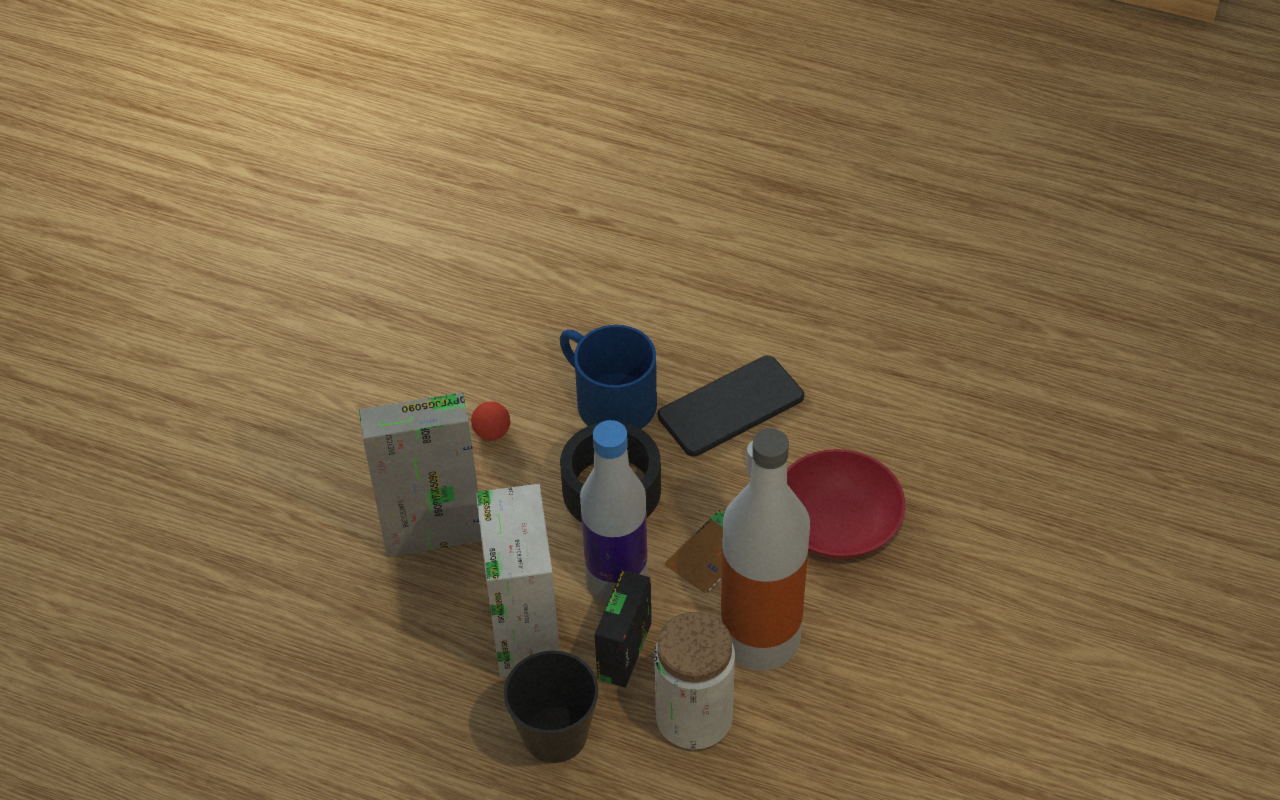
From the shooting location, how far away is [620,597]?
6.112ft

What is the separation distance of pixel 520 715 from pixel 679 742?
146 mm

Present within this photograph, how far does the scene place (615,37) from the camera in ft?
8.066

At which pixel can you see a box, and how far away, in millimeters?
(422,473), 1899 millimeters

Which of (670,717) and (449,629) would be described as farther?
(449,629)

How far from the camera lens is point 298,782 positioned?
1840mm

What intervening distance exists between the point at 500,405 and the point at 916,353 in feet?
1.450

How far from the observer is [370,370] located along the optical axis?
7.021ft

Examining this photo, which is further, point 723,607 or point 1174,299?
point 1174,299

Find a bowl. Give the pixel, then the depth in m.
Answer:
[847, 501], 2.019 m

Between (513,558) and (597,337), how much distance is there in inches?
13.97

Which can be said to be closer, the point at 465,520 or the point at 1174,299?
the point at 465,520

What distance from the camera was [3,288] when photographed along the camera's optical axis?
222.2cm

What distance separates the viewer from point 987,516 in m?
2.010

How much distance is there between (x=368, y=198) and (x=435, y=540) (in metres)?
0.491

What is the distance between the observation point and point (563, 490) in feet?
6.602

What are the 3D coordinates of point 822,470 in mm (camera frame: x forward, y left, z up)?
(2025, -181, -70)

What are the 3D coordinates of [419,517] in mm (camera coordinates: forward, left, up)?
(1951, 211, -112)

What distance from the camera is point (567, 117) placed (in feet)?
7.787
